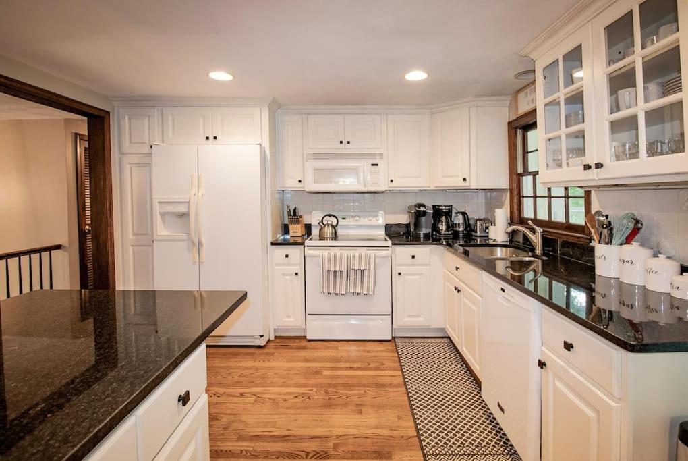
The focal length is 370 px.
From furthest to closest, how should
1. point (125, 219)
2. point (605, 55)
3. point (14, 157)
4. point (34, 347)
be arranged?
1. point (14, 157)
2. point (125, 219)
3. point (605, 55)
4. point (34, 347)

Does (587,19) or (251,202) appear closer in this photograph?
(587,19)

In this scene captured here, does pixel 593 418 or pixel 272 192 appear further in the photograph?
pixel 272 192

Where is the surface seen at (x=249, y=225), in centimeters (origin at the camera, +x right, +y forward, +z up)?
(-80, 313, 4)

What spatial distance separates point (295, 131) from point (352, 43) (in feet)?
4.85

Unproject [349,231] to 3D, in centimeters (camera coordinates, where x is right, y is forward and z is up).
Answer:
(5, 379, -1)

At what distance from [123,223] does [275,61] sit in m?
2.09

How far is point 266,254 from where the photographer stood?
3348mm

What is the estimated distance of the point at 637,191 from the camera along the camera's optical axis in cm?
188

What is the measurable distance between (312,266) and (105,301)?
1.96 meters

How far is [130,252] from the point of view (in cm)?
338

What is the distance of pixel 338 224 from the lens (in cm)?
377

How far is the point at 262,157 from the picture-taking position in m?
3.22

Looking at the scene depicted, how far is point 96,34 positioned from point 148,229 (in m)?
1.77

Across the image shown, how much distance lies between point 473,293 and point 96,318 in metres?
2.07

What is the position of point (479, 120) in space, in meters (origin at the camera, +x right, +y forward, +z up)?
(1.22, 3.33, 0.99)

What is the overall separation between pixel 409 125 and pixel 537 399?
8.74 ft

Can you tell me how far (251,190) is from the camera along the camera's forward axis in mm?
3119

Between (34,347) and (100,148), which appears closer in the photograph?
(34,347)

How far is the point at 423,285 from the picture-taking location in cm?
334

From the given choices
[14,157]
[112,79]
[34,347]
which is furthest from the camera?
[14,157]

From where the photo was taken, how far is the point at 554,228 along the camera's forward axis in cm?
269

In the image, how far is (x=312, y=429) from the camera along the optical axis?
2078 mm
